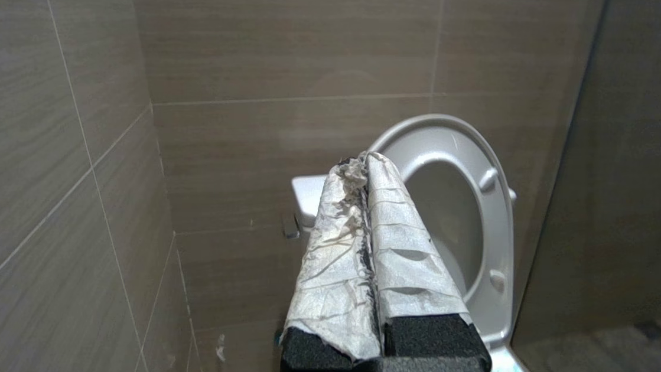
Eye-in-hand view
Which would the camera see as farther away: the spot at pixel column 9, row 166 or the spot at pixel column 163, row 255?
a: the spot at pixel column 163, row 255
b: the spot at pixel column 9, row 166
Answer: a
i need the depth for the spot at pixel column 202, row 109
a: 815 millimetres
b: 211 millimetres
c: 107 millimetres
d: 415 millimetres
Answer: a
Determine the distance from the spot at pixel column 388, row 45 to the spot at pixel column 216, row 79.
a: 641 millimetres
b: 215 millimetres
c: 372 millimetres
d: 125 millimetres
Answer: c
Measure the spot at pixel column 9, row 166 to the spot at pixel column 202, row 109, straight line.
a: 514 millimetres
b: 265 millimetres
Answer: a
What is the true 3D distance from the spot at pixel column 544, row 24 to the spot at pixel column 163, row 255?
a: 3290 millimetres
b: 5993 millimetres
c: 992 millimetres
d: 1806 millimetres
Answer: c
